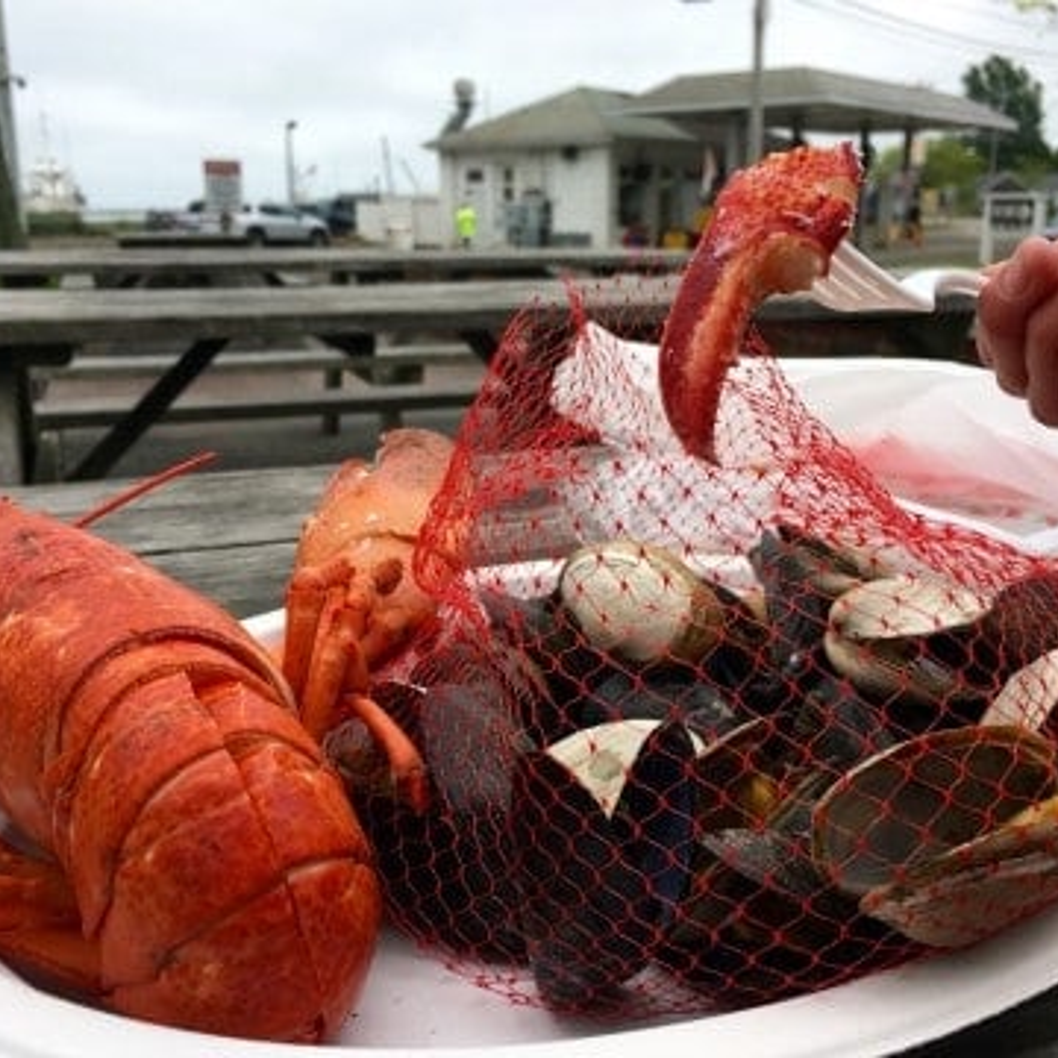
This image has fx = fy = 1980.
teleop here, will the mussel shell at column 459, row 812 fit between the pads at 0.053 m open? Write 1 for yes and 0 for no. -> 1
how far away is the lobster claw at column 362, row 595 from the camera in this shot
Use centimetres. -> 54.5 cm
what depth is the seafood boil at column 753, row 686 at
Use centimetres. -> 49.8 cm
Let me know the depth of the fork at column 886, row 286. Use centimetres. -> 53.0 cm
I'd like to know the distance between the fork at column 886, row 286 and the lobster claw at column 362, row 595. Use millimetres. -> 165 mm
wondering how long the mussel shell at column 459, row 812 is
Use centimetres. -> 7.0 cm
